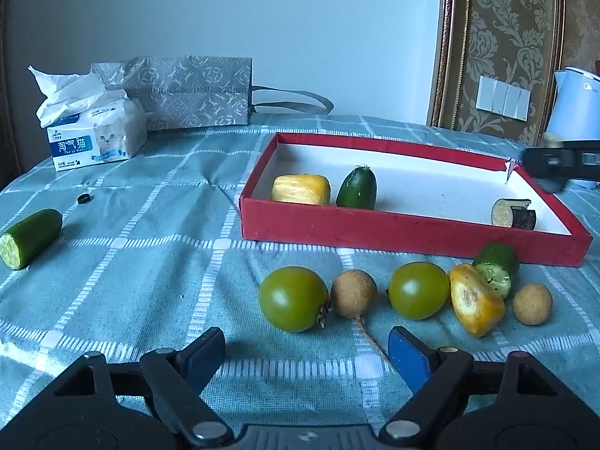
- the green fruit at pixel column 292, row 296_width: 0.034 meters
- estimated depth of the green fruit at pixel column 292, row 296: 0.158 meters
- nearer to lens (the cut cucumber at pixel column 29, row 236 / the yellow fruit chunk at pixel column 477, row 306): The yellow fruit chunk
